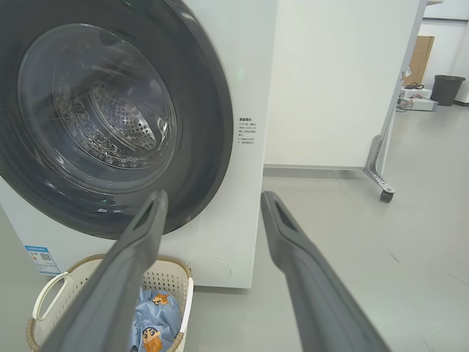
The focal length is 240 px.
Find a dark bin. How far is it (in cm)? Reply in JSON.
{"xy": [448, 83], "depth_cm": 232.6}
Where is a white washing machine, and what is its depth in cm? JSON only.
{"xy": [109, 89], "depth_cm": 43.4}
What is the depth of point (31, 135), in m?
0.456
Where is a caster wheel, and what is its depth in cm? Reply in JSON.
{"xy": [387, 196], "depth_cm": 93.7}
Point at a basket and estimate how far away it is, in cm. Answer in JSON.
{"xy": [168, 274], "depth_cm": 54.5}
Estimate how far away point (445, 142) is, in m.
1.515
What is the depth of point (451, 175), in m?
1.126
